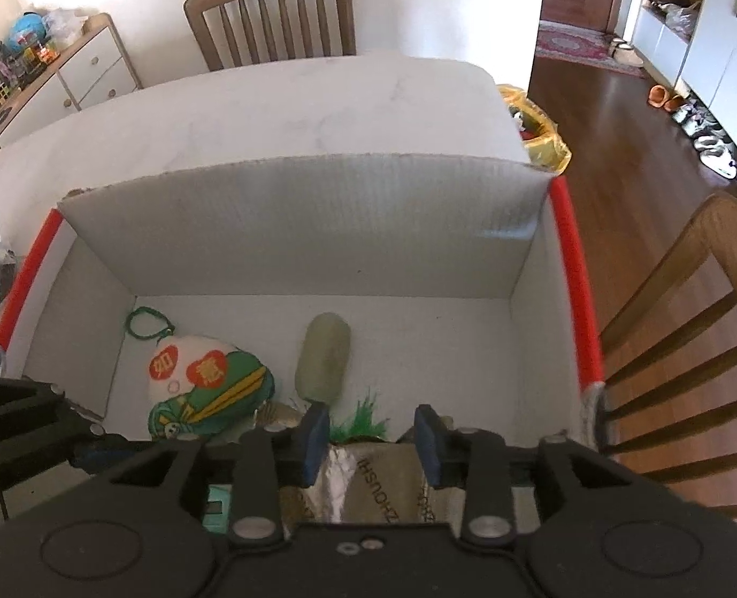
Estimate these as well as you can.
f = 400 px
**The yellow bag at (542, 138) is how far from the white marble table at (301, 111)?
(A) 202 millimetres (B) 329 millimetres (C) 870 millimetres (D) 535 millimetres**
(C) 870 millimetres

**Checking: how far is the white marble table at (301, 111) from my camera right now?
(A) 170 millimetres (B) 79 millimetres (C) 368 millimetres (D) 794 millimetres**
(C) 368 millimetres

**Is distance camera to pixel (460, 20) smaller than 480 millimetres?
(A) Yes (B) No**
(B) No

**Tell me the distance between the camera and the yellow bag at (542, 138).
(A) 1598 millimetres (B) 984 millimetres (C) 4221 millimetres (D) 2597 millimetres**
(B) 984 millimetres

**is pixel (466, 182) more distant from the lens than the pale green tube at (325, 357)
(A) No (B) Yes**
(A) No

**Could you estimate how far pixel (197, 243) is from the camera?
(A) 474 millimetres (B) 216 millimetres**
(B) 216 millimetres

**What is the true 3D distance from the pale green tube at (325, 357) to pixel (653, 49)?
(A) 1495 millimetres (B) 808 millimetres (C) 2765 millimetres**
(C) 2765 millimetres

